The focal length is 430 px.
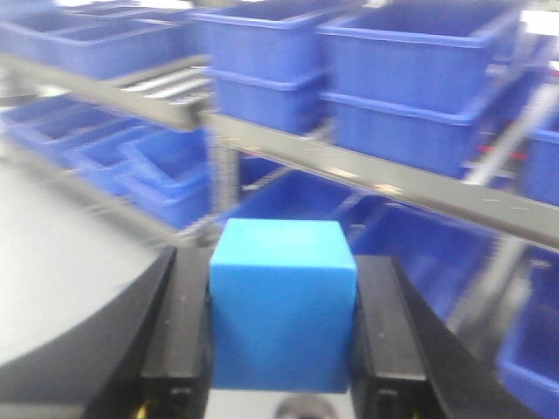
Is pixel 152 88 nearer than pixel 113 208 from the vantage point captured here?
Yes

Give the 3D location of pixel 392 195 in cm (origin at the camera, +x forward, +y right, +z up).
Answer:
(108.1, 31.3, -2.2)

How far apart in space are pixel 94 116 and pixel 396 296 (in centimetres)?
271.9

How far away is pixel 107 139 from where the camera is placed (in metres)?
2.17

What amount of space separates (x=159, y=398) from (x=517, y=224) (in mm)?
1018

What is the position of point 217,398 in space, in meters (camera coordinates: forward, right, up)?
(1.304, -0.146, -0.633)

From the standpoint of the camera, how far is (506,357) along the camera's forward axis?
3.330ft

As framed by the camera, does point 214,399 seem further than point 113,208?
No

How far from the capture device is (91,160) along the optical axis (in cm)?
212.7

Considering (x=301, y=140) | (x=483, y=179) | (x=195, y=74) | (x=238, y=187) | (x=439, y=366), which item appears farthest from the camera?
(x=195, y=74)

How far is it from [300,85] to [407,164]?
1.180ft

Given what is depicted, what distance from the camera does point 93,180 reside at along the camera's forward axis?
80.15 inches

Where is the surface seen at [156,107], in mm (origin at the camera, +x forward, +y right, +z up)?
(1601, -405, 292)

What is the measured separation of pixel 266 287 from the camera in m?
0.10

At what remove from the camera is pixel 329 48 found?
104.1cm

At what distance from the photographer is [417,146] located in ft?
3.34

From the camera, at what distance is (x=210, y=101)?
5.059 feet

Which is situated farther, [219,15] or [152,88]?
[152,88]

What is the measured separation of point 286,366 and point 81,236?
2178 millimetres

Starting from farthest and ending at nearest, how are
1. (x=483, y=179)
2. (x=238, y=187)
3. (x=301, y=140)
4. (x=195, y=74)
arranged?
(x=195, y=74) > (x=238, y=187) > (x=301, y=140) > (x=483, y=179)

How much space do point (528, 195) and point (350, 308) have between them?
970mm

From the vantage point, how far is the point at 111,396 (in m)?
0.06

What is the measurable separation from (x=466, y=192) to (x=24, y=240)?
1.91 meters
